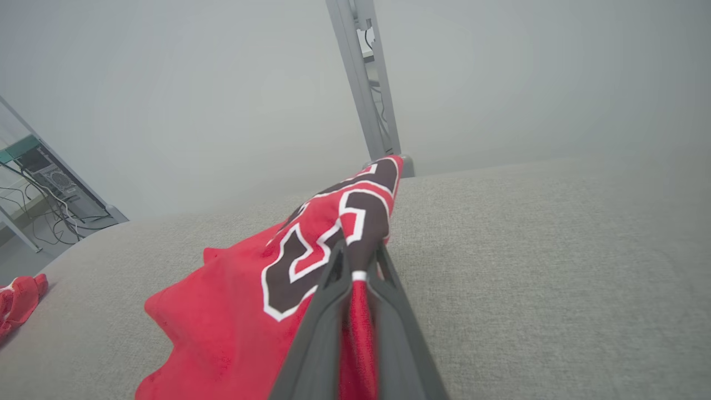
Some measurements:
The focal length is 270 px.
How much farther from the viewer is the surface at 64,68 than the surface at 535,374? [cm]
Approx. 46.7 cm
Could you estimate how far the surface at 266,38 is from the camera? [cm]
Approx. 49.0 cm
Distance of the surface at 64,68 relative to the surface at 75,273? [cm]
Approx. 57.5 cm
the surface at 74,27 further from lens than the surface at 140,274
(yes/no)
Yes
